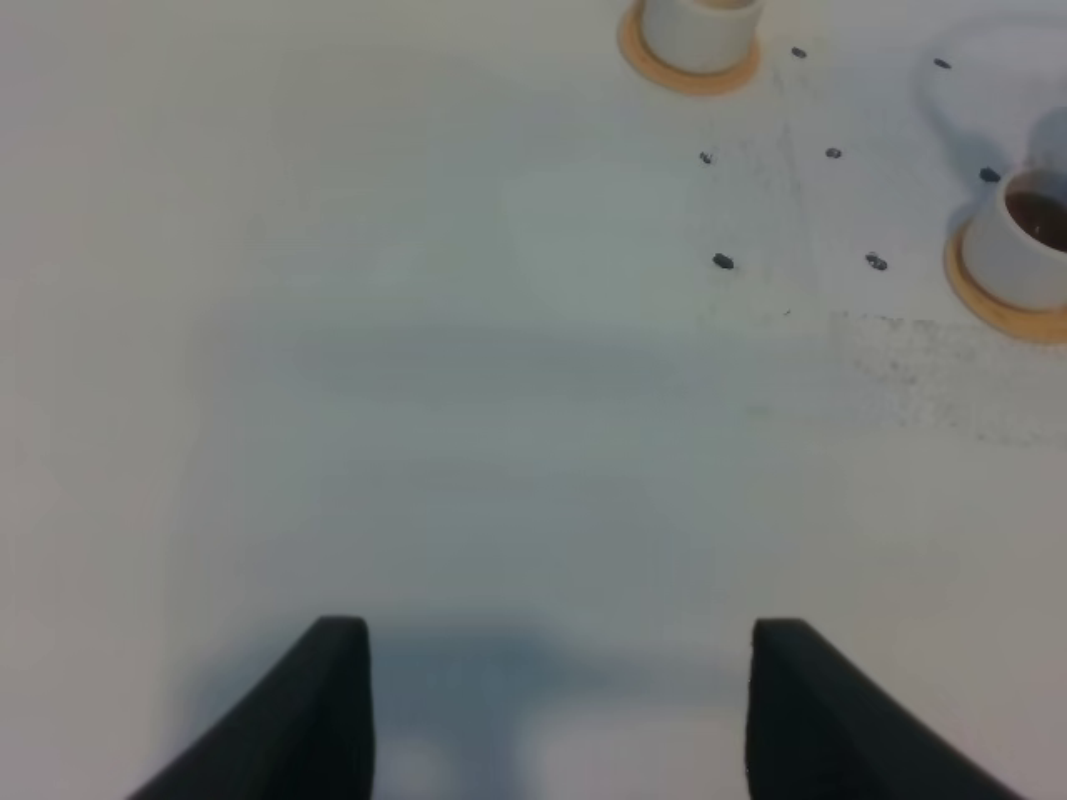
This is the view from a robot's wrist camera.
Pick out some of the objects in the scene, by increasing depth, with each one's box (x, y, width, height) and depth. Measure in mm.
white cup: [962, 168, 105, 142], 408 mm
round cork coaster: [945, 223, 122, 122], 418 mm
round cork coaster: [619, 0, 141, 95], 485 mm

